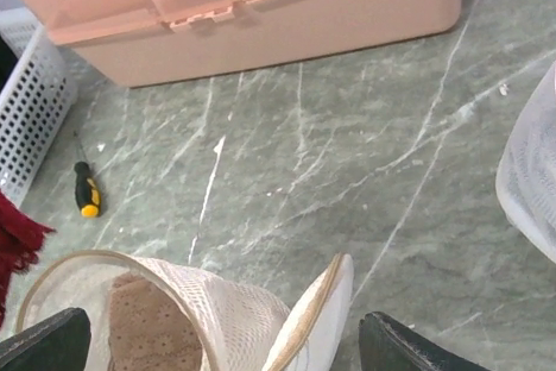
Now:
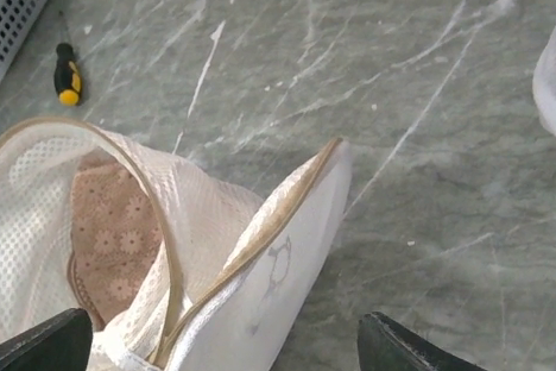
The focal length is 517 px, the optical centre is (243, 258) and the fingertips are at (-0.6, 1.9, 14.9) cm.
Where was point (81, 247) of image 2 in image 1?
[118, 353]
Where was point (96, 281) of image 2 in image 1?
out of view
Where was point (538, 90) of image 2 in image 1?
[501, 194]
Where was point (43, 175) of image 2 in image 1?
[83, 294]
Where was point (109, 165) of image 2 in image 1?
[142, 281]
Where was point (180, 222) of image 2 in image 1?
[216, 335]
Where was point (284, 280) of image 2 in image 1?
out of view
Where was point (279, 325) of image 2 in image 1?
out of view
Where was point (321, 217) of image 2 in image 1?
[333, 319]
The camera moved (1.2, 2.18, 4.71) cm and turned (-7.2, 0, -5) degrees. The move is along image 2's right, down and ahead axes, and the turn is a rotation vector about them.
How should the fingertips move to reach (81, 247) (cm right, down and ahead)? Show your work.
Same point in image 1: (118, 353)
Lens distortion: small
Corrected for the turn = (118, 353) rotated by (7.2, 0, 5) degrees = (115, 276)
Shift in x = 115 - 81 = 34 px
Pixels from centre = 115 - 243 = -128 px
Depth = (focal length * move right - pixels from centre * move ahead) / shift = (517 * 1.2 - (-128) * 4.71) / 34 = (620.4 - (-602.88)) / 34 = 1223.28 / 34 = 36.0 cm
Right of the camera = (x - centre x) * depth / focal length = (81 - 243) * 36.0 / 517 = -11.3 cm
Down from the camera = (y - centre y) * depth / focal length = (247 - 258) * 36.0 / 517 = -0.8 cm
From the fingertips = (right, down, depth) - fingertips = (-11.3, -0.8, 36.0) - (-0.6, 1.9, 14.9) = (-10.7, -2.7, 21.1) cm
Is that point where the fingertips would close? no
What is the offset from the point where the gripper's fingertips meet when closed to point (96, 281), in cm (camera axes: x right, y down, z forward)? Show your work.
Same point in image 1: out of view, so can't triangulate
Estimated depth: about 35.5 cm
Right of the camera = (x - centre x) * depth / focal length = (96 - 243) * 35.5 / 517 = -10.1 cm
Down from the camera = (y - centre y) * depth / focal length = (281 - 258) * 35.5 / 517 = 1.6 cm
From the fingertips = (right, down, depth) - fingertips = (-10.1, 1.6, 35.5) - (-0.6, 1.9, 14.9) = (-9.5, -0.3, 20.6) cm
Is that point where the fingertips would close? no
